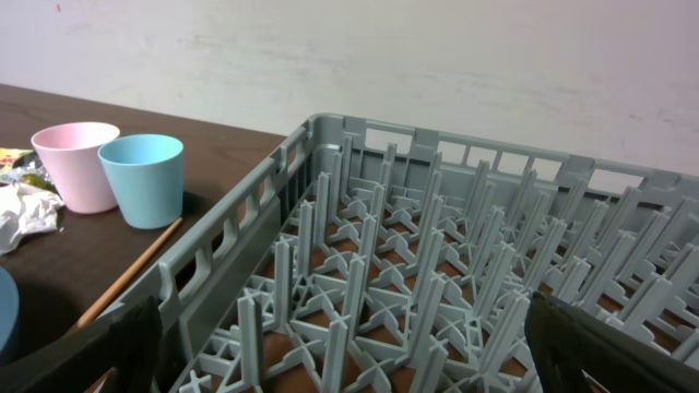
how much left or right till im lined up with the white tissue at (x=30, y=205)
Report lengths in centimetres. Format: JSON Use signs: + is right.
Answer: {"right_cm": -32.2}
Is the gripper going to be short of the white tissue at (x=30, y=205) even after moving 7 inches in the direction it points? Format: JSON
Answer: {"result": true}
